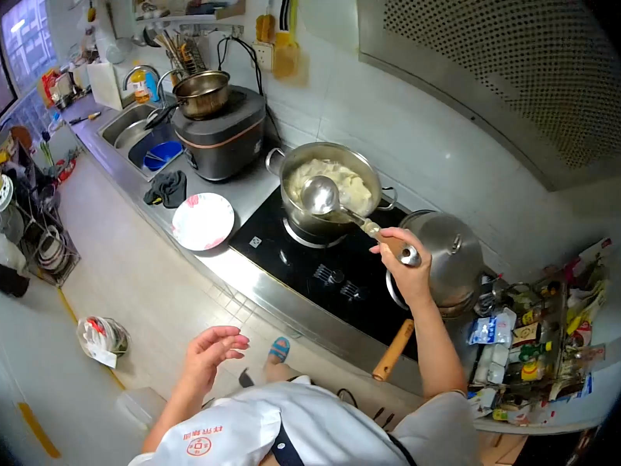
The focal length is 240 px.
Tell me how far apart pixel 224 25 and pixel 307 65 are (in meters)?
0.338

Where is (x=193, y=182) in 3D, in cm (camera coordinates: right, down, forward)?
(-43.7, -19.0, 80.3)

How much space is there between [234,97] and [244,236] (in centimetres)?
45.3

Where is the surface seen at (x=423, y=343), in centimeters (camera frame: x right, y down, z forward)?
(19.1, 18.4, 33.5)

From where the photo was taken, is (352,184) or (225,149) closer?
(352,184)

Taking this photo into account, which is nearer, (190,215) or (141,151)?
(190,215)

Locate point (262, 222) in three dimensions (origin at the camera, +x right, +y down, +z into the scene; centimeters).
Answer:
(-16.4, -3.6, 80.6)

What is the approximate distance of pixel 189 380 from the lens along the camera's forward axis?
0.282m

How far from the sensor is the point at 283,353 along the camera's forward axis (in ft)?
3.895

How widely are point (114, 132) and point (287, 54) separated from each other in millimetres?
1765

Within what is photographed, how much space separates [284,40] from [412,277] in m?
0.684

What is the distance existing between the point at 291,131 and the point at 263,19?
423 millimetres

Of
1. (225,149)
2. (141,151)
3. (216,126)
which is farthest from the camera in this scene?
(141,151)

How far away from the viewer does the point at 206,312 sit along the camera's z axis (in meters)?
1.313

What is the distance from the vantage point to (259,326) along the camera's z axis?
1275 millimetres

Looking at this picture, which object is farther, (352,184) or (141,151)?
(141,151)

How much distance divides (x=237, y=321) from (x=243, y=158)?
3.087ft

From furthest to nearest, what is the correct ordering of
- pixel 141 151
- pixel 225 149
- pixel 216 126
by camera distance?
pixel 141 151
pixel 225 149
pixel 216 126

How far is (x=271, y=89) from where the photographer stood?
70.2 centimetres

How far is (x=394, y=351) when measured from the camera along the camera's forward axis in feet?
1.459

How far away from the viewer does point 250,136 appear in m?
0.795

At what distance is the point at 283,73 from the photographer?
0.629m

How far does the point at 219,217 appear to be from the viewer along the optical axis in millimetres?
690
